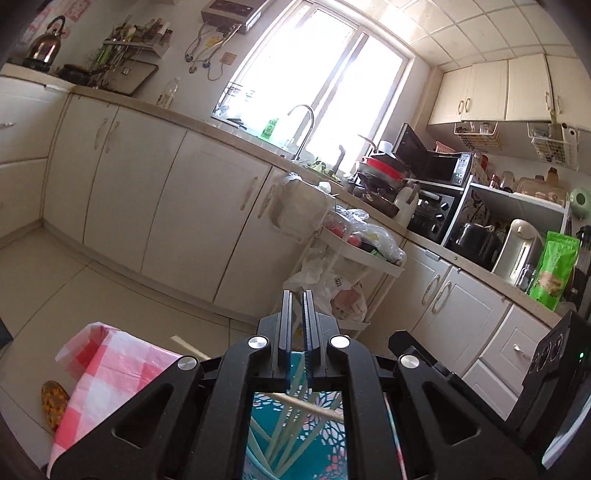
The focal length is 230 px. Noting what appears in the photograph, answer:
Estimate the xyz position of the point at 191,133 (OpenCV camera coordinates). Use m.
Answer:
(-0.389, -0.407, 0.734)

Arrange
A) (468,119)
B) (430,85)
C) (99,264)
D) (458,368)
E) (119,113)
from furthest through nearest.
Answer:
1. (430,85)
2. (468,119)
3. (99,264)
4. (119,113)
5. (458,368)

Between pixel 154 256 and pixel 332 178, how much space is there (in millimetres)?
868

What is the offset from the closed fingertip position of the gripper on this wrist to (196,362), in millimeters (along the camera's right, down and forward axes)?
(-33, 7, -66)

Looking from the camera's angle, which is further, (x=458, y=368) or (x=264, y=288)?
(x=264, y=288)

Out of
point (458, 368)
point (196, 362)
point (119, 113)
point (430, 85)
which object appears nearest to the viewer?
point (196, 362)

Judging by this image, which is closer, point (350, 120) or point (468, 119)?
point (468, 119)

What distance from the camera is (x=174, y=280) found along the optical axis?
90.7cm

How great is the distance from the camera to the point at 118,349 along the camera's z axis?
0.206 meters

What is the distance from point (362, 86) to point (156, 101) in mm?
1436

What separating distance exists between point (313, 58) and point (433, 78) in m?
1.024

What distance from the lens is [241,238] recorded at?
90.6cm

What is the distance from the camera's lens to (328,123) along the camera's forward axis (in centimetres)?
143.0

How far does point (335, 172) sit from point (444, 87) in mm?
1287

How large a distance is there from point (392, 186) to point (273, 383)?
132.2 centimetres

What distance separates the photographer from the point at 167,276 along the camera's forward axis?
2.936ft

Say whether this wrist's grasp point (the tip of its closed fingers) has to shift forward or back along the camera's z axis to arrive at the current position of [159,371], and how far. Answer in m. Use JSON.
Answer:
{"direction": "forward", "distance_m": 0.090}

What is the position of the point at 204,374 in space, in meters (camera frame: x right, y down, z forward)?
(-0.031, 0.048, 0.066)

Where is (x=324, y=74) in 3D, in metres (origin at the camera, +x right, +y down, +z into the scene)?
(0.217, -1.189, 1.312)

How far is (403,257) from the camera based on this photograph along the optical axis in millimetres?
830

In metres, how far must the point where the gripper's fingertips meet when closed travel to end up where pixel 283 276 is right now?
0.865

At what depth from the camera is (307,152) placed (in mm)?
1429

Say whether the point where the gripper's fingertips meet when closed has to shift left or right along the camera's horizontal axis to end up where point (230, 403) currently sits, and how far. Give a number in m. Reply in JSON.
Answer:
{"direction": "left", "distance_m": 0.017}

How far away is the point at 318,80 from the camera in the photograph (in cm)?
132.1

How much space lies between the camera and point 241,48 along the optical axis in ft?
3.443

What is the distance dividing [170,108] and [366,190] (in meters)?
1.235

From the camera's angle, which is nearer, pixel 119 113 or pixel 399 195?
pixel 119 113
